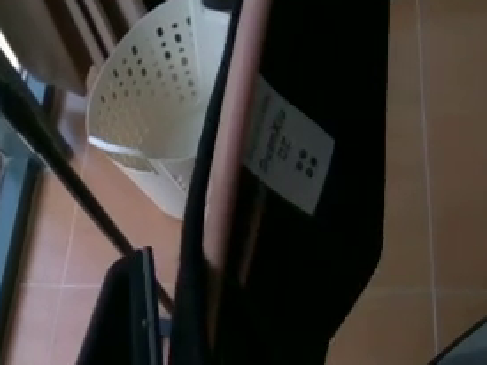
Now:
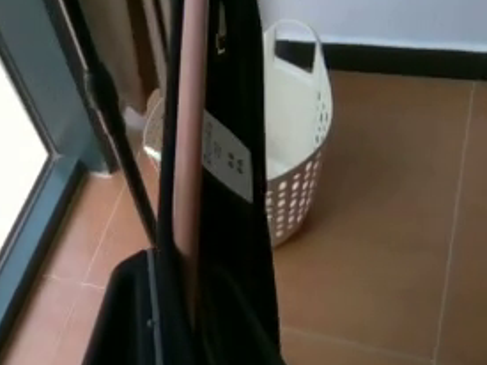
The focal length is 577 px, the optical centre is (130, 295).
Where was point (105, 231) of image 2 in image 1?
[73, 226]
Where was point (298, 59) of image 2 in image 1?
[226, 4]
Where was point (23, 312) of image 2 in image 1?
[9, 327]
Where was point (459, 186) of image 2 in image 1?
[423, 99]
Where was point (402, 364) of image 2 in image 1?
[401, 298]
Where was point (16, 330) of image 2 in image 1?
[6, 347]
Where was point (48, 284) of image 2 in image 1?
[28, 293]
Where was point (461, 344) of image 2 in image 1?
[456, 265]
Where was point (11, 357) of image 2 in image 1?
out of view
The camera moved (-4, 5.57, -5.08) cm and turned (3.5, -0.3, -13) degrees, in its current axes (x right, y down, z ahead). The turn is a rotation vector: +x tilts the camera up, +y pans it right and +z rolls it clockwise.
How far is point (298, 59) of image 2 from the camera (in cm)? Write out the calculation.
Same point in image 1: (226, 4)
Lens distortion: small
Without the rotation = (226, 4) rotated by (-3.5, 0.3, 13) degrees = (284, 75)
Parallax in y = 75 - 59 = 16 px
Pixels from centre = 75 - 295 = -220 px
Depth = (focal length * move down - pixels from centre * move ahead) / parallax = (577 * 5.57 - (-220) * (-5.08)) / 16 = (3213.89 - 1117.6) / 16 = 2096.29 / 16 = 131.0 cm
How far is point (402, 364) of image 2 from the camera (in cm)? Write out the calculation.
Same point in image 1: (401, 298)
Lens distortion: small
Without the rotation = (401, 298) rotated by (-3.5, 0.3, 13) degrees = (394, 395)
Parallax in y = 395 - 364 = 31 px
Pixels from centre = 395 - 295 = 100 px
Depth = (focal length * move down - pixels from centre * move ahead) / parallax = (577 * 5.57 - 100 * (-5.08)) / 31 = (3213.89 - (-508)) / 31 = 3721.89 / 31 = 120.1 cm
